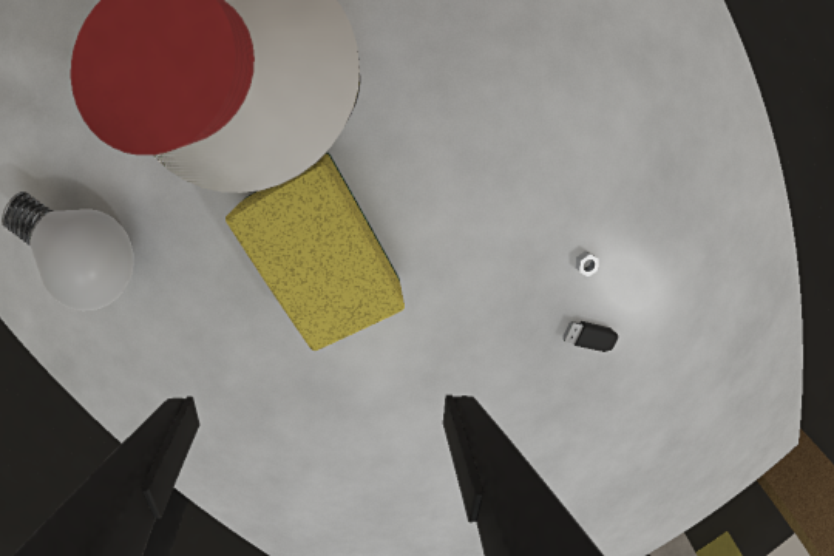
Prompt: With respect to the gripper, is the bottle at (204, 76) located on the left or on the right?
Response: Left, judging by the image.

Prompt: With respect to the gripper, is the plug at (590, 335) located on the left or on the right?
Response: Right, judging by the image.

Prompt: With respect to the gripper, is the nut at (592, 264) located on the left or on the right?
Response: Right, judging by the image.

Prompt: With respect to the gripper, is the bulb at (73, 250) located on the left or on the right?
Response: Left, judging by the image.

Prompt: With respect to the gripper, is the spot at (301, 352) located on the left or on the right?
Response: Left, judging by the image.

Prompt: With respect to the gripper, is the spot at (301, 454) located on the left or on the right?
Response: Left, judging by the image.

